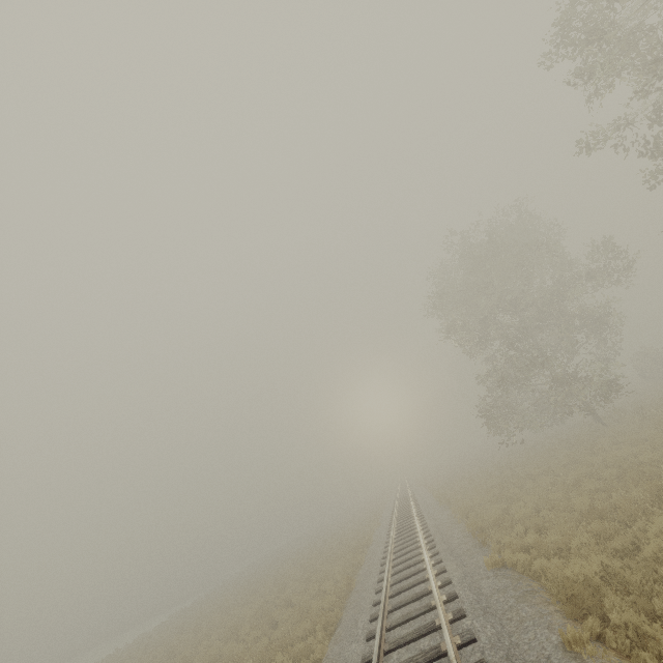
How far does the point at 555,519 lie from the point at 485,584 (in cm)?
442

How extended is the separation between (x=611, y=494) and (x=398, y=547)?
922cm

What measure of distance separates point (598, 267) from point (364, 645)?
24157 millimetres

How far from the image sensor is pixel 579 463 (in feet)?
52.1

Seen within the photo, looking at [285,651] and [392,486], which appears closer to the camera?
[285,651]

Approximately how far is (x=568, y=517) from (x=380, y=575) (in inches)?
276

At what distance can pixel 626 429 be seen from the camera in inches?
736

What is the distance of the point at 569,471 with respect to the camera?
15.8 m

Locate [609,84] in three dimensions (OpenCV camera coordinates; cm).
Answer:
(882, -784, 1052)

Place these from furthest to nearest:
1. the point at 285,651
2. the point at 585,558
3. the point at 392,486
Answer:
the point at 392,486
the point at 285,651
the point at 585,558

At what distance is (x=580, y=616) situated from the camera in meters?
6.32

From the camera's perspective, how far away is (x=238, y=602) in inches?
969

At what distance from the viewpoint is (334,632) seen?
1081 centimetres

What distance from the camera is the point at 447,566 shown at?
10469 mm

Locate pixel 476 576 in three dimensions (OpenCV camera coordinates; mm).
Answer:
(3988, 6761, 9148)

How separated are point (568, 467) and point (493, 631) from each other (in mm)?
14537

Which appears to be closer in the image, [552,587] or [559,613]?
[559,613]

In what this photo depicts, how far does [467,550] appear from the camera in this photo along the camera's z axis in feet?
37.6

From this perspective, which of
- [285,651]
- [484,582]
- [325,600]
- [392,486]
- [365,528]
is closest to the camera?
[484,582]

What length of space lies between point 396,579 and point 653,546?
757 cm

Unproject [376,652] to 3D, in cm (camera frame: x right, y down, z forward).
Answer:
(93, 664, 687)

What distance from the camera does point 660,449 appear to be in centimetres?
1216

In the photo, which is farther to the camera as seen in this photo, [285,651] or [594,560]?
[285,651]
